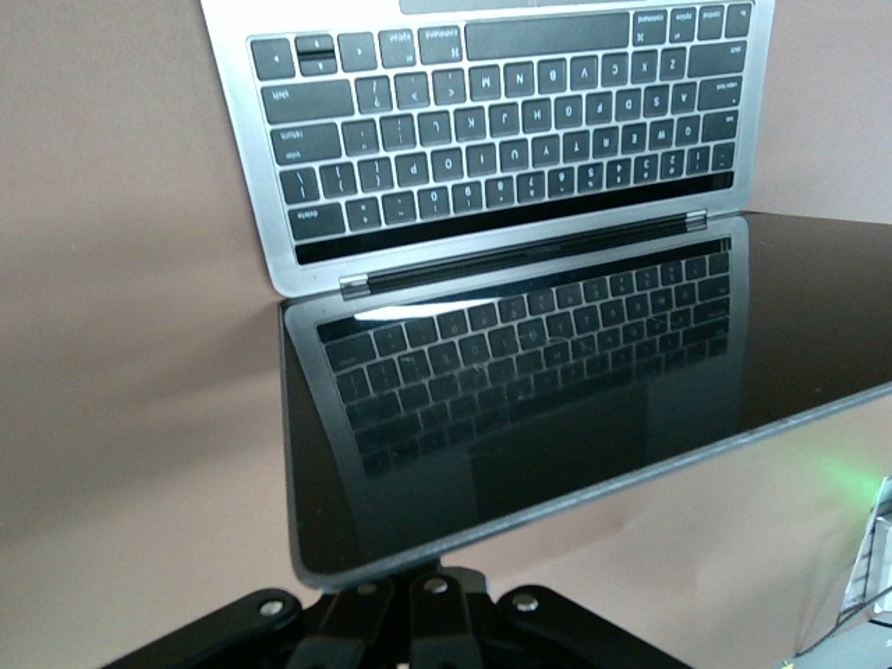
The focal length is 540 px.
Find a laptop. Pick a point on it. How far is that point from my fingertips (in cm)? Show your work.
Where the fingertips would meet: pixel (416, 544), depth ≈ 16.4 cm
Laptop: pixel (499, 187), depth ≈ 29.5 cm
Forward = object depth − fingertip depth = 29.5 − 16.4 = 13.1 cm
Right of the fingertips ≈ 3.7 cm
Down from the fingertips ≈ -14.6 cm
Distance = √(forward² + right² + down²) = √(13.1² + 3.7² + (-14.6)²) = 20.0 cm
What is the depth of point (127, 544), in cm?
31.3
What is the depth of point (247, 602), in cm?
11.0
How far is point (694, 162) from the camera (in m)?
0.328
